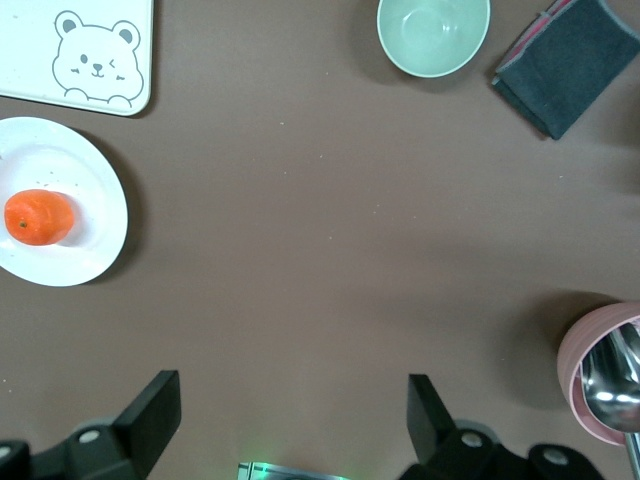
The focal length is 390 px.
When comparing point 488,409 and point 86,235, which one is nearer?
point 86,235

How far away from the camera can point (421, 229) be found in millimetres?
529

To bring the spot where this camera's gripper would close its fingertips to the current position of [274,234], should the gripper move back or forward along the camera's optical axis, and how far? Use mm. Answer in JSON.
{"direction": "forward", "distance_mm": 374}

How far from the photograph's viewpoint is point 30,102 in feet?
1.64

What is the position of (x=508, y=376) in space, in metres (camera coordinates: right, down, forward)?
(0.284, 0.206, 0.587)

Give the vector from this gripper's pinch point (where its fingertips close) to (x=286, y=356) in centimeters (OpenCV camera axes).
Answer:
(-4.5, 11.6, 42.7)

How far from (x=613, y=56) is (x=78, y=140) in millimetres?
662

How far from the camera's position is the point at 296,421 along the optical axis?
623 millimetres

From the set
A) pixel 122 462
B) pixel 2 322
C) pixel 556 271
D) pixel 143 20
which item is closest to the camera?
pixel 122 462

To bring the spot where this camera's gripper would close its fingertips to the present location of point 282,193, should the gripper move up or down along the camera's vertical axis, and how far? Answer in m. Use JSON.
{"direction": "up", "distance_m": 0.125}

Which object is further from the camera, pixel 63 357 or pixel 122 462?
pixel 63 357

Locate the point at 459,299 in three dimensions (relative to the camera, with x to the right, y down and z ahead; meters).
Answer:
(0.197, 0.083, 0.556)

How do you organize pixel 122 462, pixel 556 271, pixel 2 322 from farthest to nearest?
pixel 2 322 > pixel 556 271 > pixel 122 462

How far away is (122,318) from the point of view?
58.3 cm

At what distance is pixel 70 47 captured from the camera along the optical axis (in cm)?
47.8

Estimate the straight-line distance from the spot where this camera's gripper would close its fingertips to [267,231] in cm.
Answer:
38.7

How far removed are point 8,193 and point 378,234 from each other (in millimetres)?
515

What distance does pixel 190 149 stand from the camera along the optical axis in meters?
0.51

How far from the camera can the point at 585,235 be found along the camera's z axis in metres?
0.52

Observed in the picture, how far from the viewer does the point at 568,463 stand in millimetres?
94

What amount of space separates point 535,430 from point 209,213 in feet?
1.99

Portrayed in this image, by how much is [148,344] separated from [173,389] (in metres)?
0.51

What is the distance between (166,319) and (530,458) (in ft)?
1.85

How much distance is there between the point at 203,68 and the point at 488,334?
0.54 m

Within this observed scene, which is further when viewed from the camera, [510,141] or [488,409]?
[488,409]

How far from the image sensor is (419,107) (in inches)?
19.15

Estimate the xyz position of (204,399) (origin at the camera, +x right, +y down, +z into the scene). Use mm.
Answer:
(-190, 253, 618)
